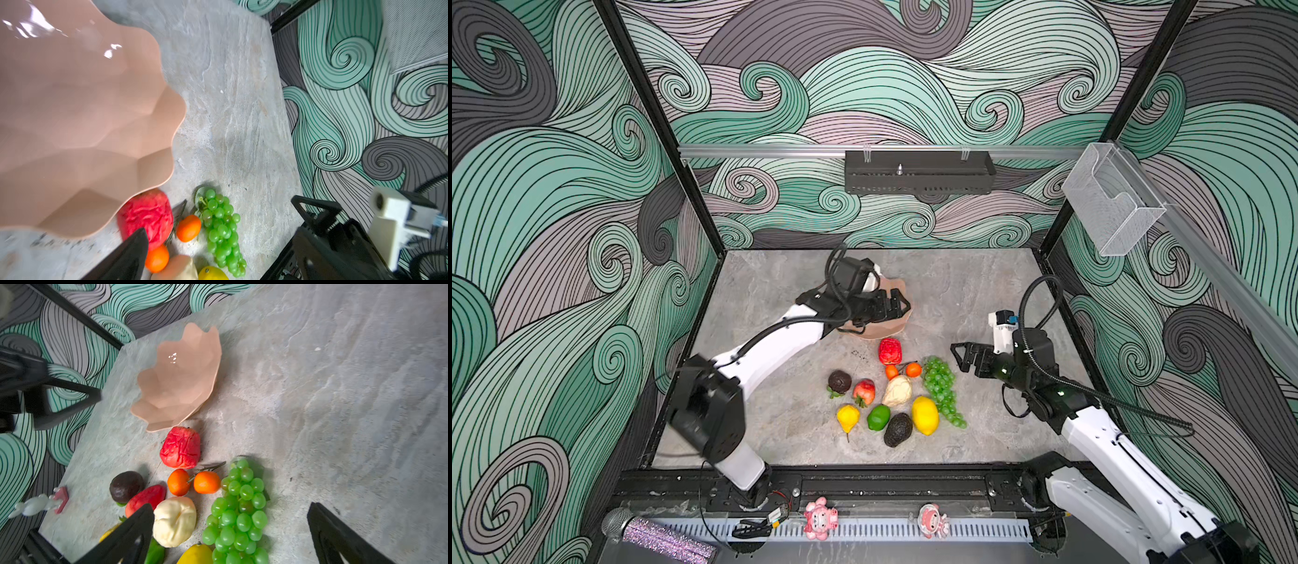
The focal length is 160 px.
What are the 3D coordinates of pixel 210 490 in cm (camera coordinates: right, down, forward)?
(-3.1, 10.0, 24.5)

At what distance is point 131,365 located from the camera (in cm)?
61.2

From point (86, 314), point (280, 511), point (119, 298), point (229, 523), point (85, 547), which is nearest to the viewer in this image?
point (229, 523)

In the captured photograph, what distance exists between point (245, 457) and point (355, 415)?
165 mm

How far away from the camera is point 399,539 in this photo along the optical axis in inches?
6.29

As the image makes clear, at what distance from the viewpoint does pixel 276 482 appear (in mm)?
231

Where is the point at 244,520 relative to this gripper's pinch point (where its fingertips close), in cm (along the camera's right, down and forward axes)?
(1.7, 6.0, 9.5)

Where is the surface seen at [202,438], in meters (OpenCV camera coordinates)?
(-0.057, 0.032, 0.324)

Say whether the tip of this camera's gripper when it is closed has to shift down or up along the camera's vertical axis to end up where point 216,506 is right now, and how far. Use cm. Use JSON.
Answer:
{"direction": "down", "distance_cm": 5.0}

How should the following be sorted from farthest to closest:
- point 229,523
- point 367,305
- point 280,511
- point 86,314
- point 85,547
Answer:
point 86,314 → point 85,547 → point 367,305 → point 280,511 → point 229,523

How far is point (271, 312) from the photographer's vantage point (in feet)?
1.174

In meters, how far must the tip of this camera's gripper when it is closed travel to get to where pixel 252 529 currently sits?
0.123

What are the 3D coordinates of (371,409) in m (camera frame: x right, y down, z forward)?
(0.188, -0.015, 0.209)

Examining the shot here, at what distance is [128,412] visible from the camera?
0.501 metres

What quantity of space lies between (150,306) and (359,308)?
62.6cm

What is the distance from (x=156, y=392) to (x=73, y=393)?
0.488 meters

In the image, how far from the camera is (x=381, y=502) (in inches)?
6.89

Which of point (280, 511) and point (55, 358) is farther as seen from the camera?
point (55, 358)

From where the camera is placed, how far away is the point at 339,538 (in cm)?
6.8

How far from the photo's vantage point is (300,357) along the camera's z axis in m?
0.285

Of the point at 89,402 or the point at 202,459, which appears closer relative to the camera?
the point at 89,402

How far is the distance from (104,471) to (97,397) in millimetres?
339

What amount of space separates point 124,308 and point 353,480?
827 mm

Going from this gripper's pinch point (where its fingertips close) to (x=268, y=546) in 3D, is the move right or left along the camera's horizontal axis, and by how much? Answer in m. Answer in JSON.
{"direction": "right", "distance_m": 0.051}

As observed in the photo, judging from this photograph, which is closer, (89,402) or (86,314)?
(89,402)

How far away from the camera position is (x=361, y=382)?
0.226 meters

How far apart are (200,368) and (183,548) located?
1.156 feet
